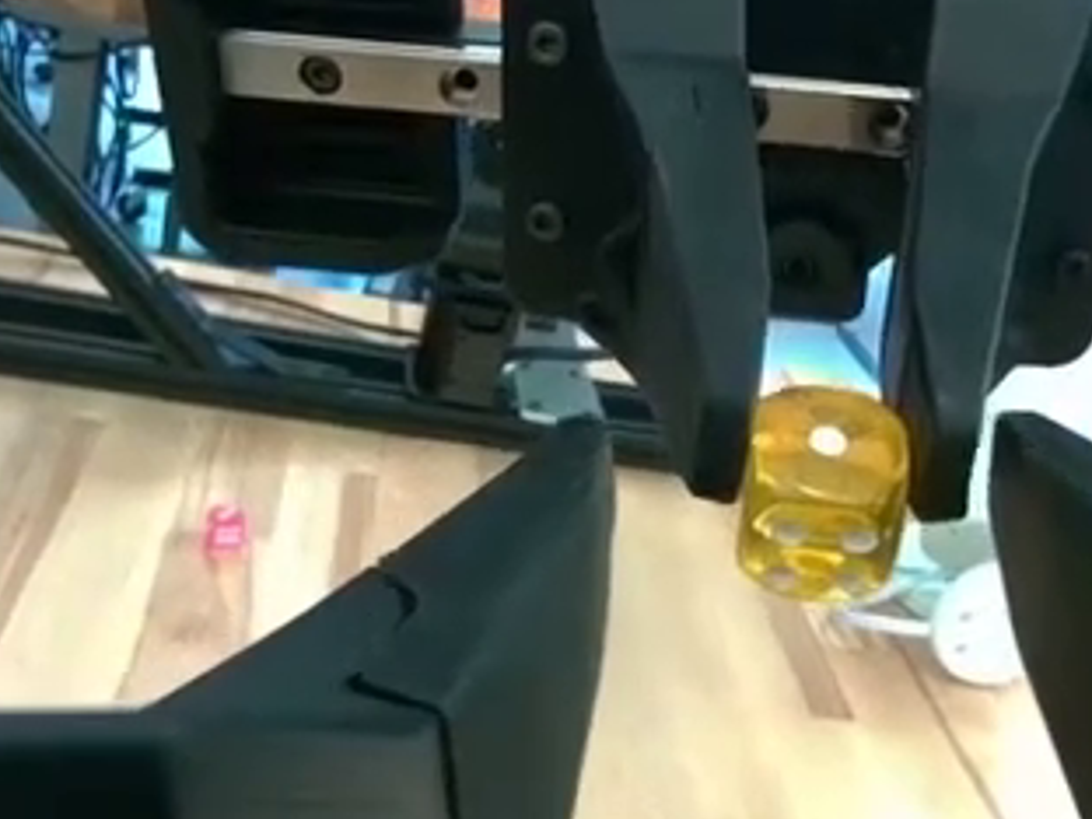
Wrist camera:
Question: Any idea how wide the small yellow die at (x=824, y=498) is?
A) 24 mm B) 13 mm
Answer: B

